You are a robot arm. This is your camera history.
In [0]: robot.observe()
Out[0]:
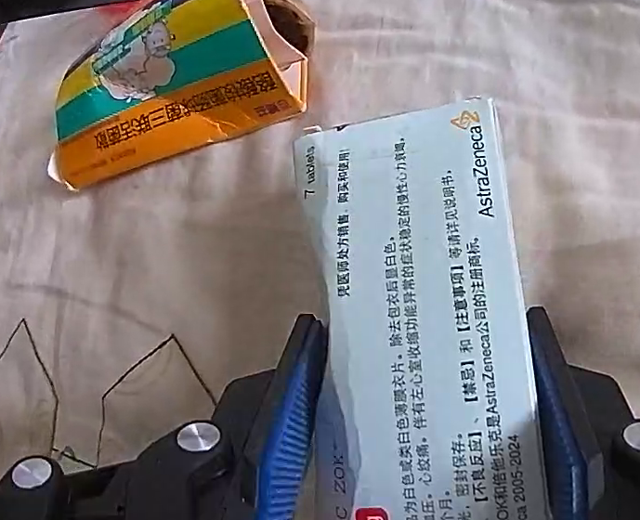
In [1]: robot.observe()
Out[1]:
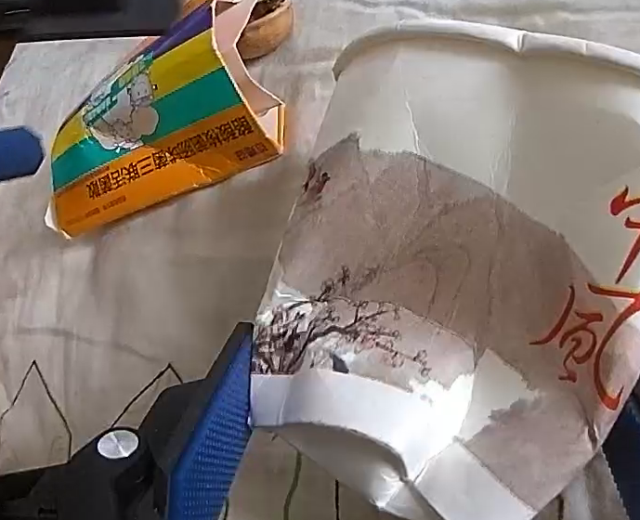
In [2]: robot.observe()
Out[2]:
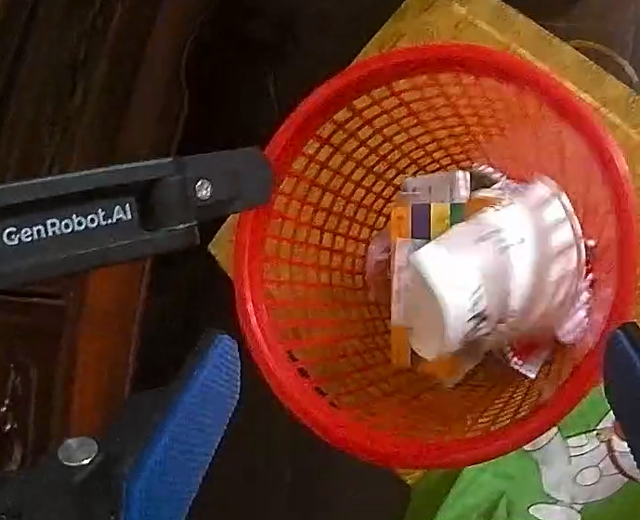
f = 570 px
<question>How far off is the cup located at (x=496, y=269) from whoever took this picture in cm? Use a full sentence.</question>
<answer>The cup located at (x=496, y=269) appears at a camera distance of 29.0 cm.</answer>
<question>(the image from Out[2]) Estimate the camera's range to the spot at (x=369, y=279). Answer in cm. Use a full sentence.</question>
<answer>The distance from the camera to the spot at (x=369, y=279) is 40.4 cm.</answer>
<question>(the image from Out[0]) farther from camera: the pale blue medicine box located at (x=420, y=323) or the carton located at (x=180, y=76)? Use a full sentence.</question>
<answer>Of the pale blue medicine box located at (x=420, y=323) and the carton located at (x=180, y=76), the one sitting further away is the carton.</answer>
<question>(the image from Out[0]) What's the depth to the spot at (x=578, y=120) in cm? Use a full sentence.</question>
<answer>Relative to the camera, the spot at (x=578, y=120) sits at a depth of 12.0 cm.</answer>
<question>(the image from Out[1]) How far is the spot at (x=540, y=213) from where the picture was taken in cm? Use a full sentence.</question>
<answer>The spot at (x=540, y=213) is at a depth of 8.4 cm.</answer>
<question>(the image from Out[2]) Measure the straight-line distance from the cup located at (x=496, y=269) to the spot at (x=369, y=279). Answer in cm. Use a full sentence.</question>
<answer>distance from the cup located at (x=496, y=269) to the spot at (x=369, y=279) is roughly 12.8 cm</answer>
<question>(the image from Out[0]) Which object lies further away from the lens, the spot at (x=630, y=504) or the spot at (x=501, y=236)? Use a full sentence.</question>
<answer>Out of the spot at (x=630, y=504) and the spot at (x=501, y=236), the one further from the camera is the spot at (x=501, y=236).</answer>
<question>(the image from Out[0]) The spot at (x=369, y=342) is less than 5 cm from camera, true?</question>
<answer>no</answer>
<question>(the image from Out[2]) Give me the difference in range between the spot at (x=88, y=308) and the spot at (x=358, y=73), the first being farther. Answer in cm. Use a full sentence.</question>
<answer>The additional distance from the camera to the spot at (x=88, y=308), beyond the spot at (x=358, y=73), is 26.3 cm.</answer>
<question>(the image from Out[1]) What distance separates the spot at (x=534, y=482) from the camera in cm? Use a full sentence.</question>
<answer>The distance from the camera to the spot at (x=534, y=482) is 8.2 cm.</answer>
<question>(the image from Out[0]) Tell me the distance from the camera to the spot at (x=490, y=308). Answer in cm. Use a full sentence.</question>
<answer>The distance from the camera to the spot at (x=490, y=308) comes out to 9.6 cm.</answer>
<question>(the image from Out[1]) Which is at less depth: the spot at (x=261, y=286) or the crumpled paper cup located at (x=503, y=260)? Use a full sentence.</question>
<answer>Between the crumpled paper cup located at (x=503, y=260) and the spot at (x=261, y=286), the nearer to the camera turns out to be the crumpled paper cup located at (x=503, y=260).</answer>
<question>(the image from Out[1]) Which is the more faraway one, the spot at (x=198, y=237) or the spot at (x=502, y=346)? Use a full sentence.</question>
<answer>Measured from the camera, the farther of the spot at (x=198, y=237) and the spot at (x=502, y=346) is the spot at (x=198, y=237).</answer>
